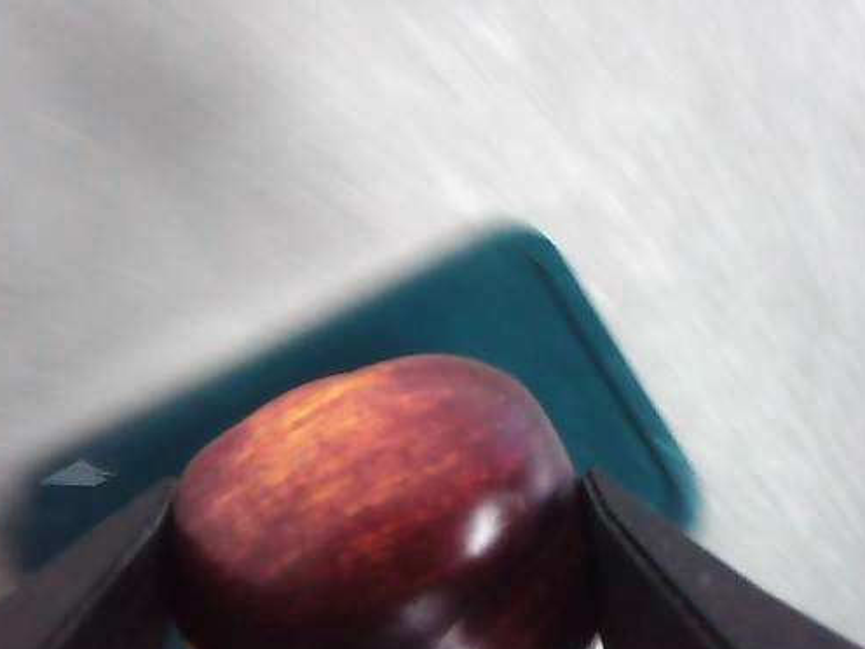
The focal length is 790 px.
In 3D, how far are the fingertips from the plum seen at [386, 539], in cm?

3.2 centimeters

